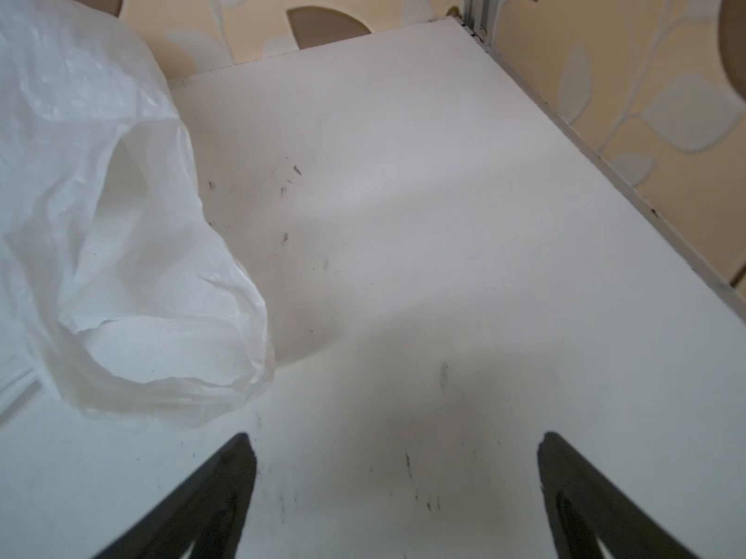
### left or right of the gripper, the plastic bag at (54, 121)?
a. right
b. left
b. left

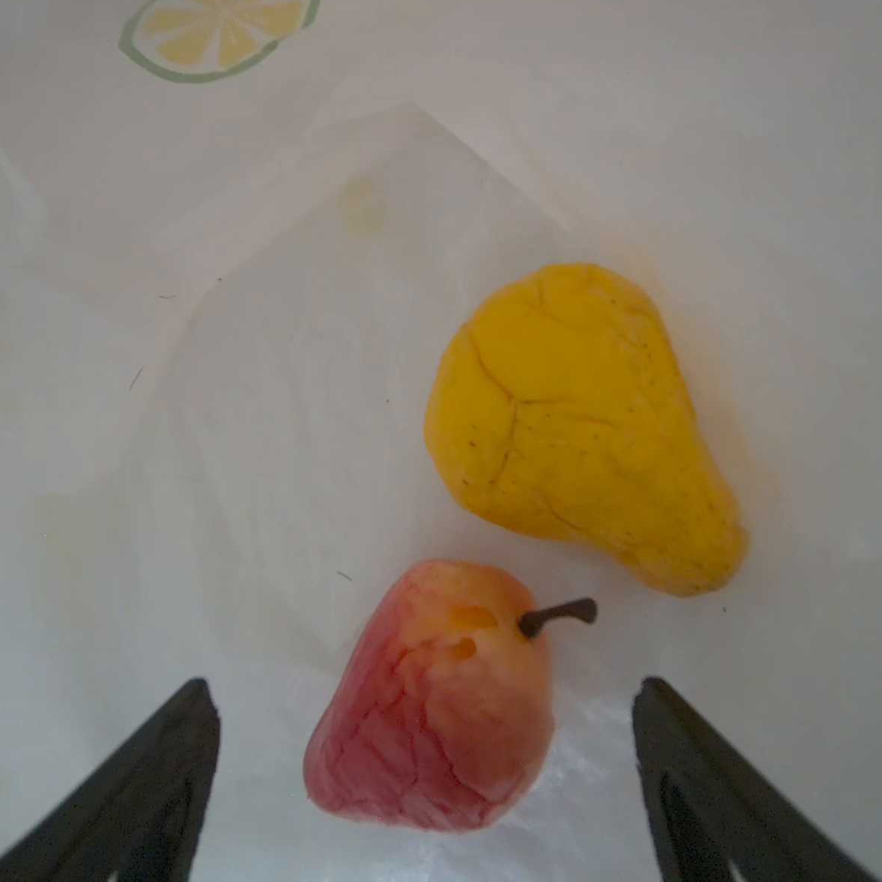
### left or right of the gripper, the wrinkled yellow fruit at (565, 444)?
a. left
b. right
b. right

